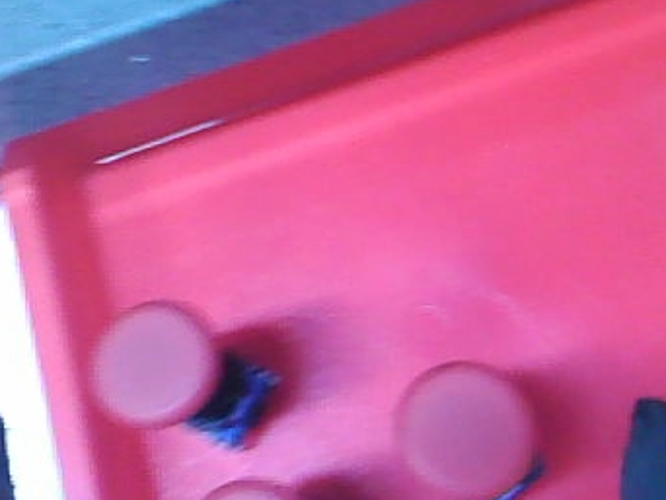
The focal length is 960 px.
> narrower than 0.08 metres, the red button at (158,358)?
yes
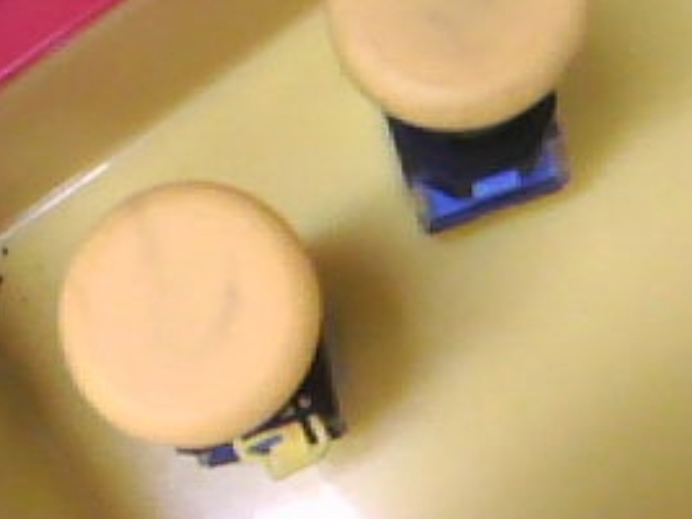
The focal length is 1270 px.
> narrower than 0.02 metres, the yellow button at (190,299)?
no
